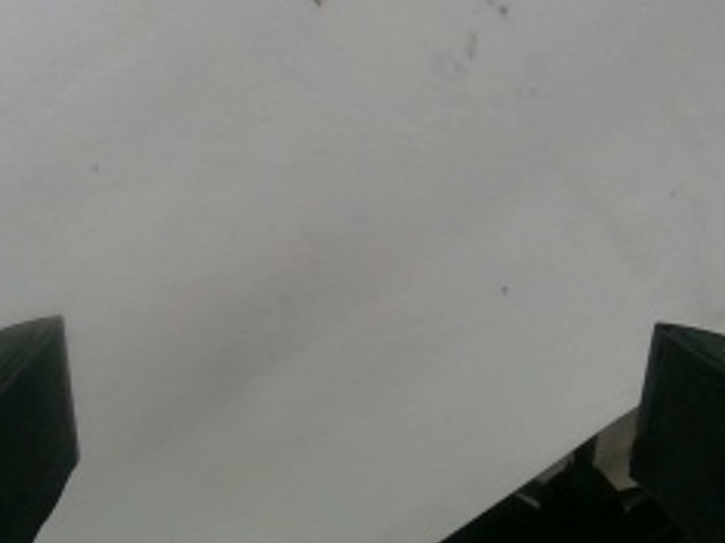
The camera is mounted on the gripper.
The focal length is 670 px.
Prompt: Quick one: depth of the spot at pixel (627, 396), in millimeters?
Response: 215 mm.

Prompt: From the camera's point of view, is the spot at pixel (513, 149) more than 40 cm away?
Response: Nope.

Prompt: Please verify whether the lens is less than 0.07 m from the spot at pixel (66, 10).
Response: Nope.

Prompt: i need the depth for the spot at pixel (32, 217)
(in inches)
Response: 7.2 in.

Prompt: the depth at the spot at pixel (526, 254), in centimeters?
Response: 20.7 cm.

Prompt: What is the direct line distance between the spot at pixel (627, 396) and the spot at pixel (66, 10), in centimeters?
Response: 20.1 cm.

